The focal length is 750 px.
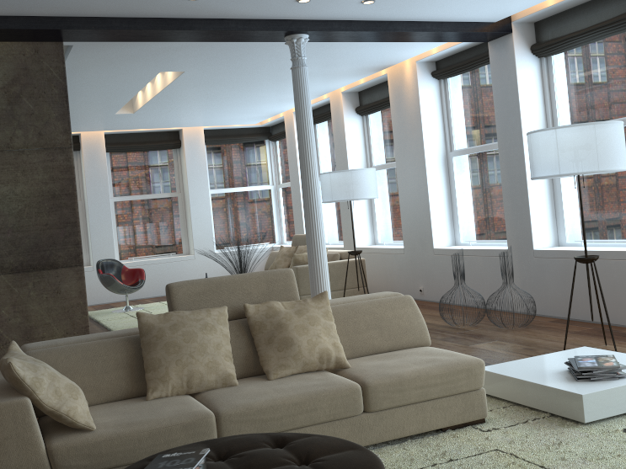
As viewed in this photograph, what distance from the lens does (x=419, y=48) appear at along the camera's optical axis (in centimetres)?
845

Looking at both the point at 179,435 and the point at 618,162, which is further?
the point at 618,162

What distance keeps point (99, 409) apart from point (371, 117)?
810 cm

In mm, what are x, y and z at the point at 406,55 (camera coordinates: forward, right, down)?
(8809, 1103, -2110)

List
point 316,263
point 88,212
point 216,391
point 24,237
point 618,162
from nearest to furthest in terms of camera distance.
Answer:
point 216,391 → point 618,162 → point 24,237 → point 316,263 → point 88,212

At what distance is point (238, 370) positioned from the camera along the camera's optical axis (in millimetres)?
4142

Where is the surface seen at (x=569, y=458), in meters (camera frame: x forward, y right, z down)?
(3.56, 1.19, 1.04)

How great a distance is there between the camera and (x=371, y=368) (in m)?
4.12

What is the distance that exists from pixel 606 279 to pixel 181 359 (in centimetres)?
447

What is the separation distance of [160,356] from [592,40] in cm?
529

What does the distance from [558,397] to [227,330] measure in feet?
6.06

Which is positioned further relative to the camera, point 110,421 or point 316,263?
point 316,263

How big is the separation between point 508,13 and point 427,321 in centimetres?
322

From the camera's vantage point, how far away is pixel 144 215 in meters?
13.6

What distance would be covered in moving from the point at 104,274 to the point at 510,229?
6131 mm

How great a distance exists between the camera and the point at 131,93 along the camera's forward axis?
9473 mm

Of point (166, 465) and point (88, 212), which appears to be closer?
point (166, 465)

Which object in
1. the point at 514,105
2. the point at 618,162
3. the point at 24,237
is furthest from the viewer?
the point at 514,105

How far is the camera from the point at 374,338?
4.52 meters

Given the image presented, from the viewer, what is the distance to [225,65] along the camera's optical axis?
27.2ft

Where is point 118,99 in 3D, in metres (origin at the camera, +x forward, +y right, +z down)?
(9.80, -2.59, -1.80)

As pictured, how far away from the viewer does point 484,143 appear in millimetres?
8807

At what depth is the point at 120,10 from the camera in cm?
578
